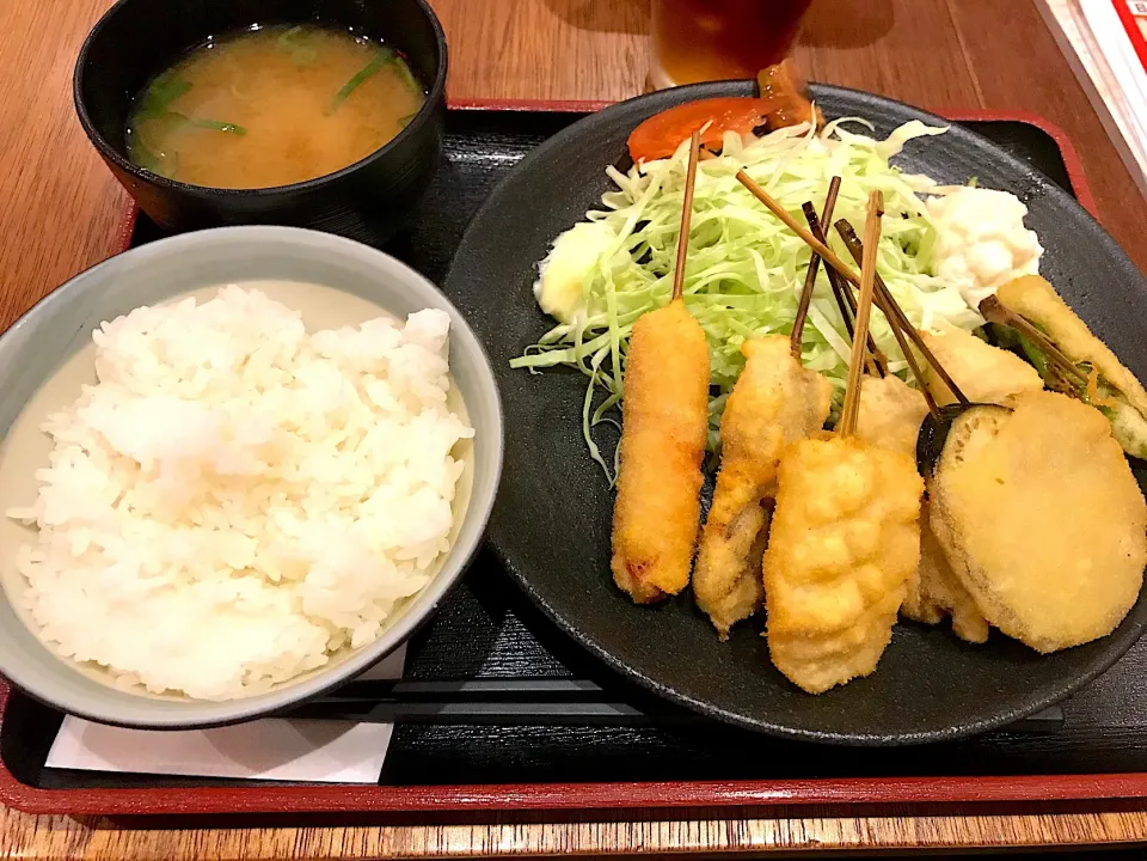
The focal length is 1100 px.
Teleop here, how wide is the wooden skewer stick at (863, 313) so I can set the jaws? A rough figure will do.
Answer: About 3 millimeters.
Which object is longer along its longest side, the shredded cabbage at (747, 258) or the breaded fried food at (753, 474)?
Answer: The shredded cabbage.
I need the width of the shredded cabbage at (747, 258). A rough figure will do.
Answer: About 99 millimeters.
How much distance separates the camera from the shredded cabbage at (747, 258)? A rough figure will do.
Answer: About 388 millimeters.
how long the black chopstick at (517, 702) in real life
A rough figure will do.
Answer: About 217 millimeters.
